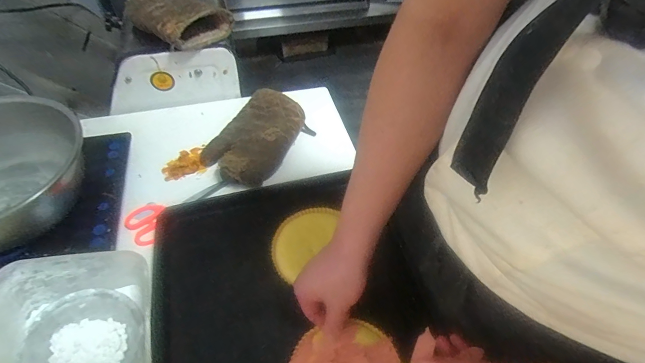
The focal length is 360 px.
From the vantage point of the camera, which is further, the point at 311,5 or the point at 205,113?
the point at 311,5

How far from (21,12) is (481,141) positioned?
3.485 ft

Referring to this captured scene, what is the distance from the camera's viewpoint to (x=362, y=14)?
2.485 m

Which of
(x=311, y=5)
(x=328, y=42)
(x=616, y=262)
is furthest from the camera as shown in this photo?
(x=328, y=42)

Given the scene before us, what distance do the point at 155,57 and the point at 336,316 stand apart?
0.632m

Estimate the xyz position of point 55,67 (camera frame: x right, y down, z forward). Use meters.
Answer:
(-0.670, -0.287, 0.914)

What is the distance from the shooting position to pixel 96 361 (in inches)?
18.42

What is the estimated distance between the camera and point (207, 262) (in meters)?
0.613

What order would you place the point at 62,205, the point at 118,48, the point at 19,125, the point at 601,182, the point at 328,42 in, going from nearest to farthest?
the point at 601,182
the point at 62,205
the point at 19,125
the point at 118,48
the point at 328,42

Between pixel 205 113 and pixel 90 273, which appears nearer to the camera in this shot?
pixel 90 273

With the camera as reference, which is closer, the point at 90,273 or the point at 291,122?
the point at 90,273

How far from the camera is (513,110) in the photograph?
0.198 meters

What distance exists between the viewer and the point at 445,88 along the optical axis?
14.34 inches

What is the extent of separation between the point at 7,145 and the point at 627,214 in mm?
809

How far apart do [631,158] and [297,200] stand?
528 mm

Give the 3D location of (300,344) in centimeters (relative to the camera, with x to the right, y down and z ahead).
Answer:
(-3.0, 22.2, 49.7)

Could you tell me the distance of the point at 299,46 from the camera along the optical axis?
253.7 cm

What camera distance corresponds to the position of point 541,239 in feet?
0.798

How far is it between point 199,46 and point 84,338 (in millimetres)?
575

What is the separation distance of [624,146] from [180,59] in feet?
2.565

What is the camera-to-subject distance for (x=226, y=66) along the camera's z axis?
824 mm

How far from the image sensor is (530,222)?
0.810 feet

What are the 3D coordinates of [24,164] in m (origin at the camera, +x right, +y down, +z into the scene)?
(-0.517, -0.029, 0.631)
